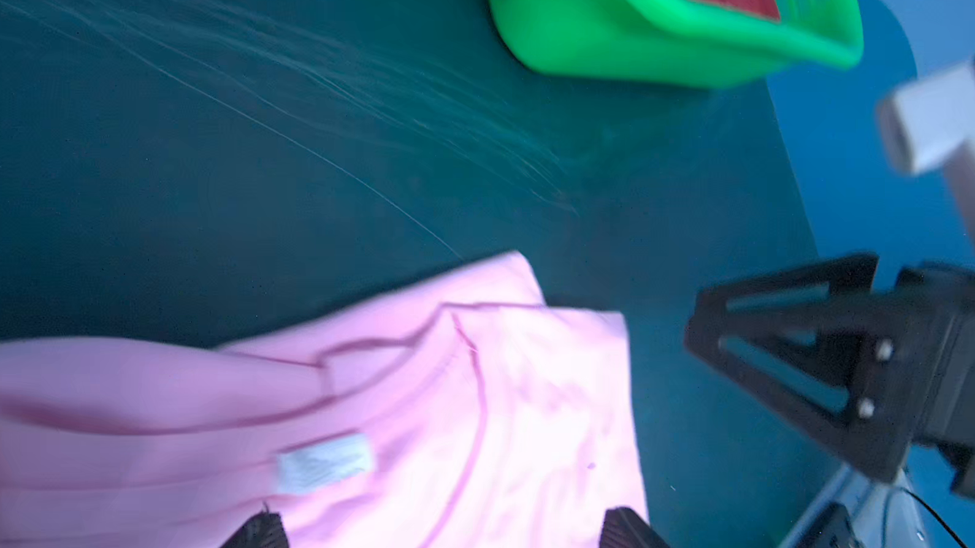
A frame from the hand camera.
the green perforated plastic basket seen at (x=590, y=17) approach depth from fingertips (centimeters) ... 17.8
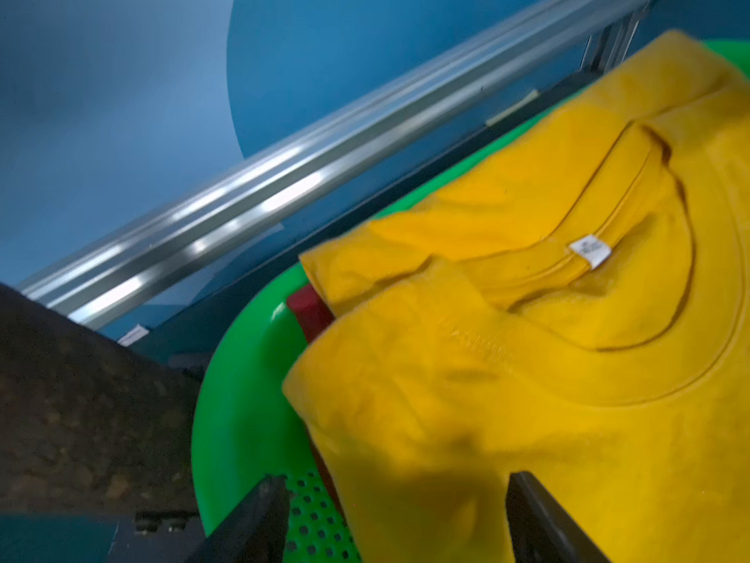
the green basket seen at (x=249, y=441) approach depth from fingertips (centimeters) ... 3.0
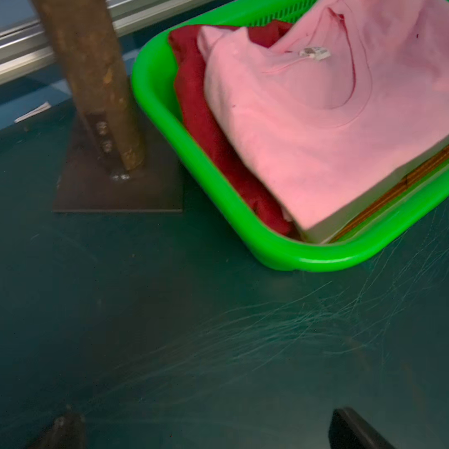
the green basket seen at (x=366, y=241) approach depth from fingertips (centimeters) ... 10.3
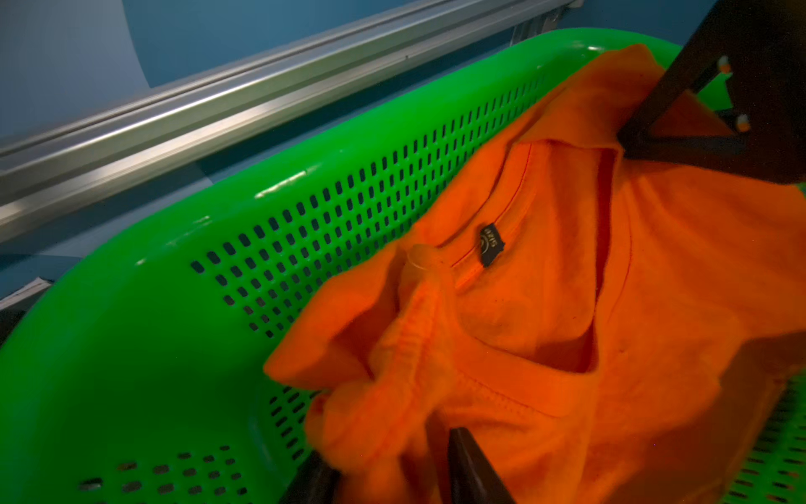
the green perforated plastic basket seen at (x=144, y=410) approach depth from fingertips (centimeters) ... 1.4
